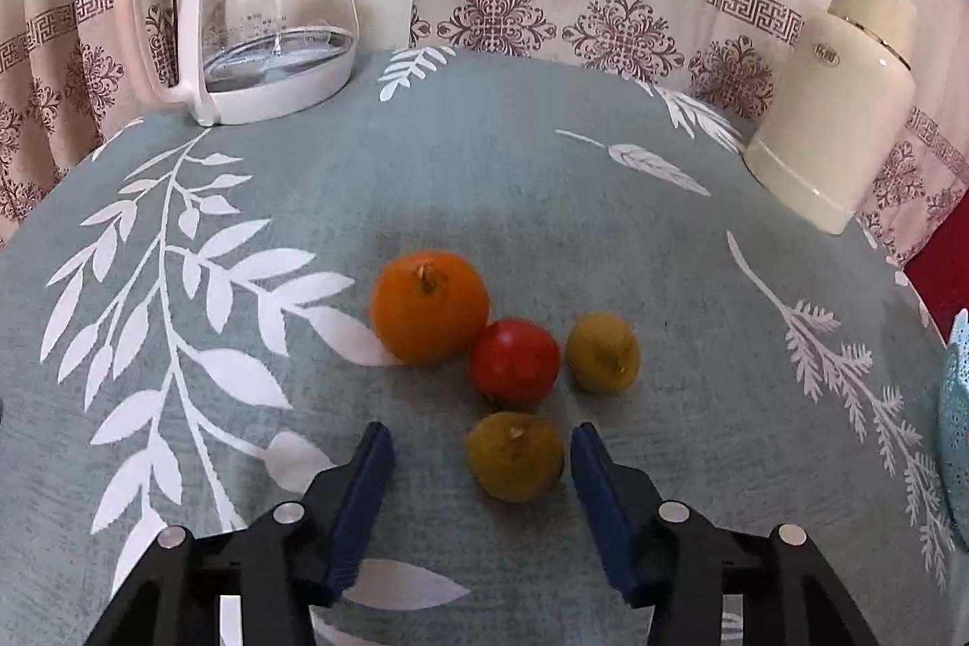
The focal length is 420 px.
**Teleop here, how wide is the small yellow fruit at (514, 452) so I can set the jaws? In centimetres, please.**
2.5 cm

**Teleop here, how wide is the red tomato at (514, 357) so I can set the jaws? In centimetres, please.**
2.7 cm

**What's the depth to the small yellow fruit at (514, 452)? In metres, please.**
0.106 m

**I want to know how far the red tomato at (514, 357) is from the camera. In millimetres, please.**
125 mm

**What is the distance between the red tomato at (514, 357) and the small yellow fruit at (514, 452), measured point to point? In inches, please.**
1.2 in

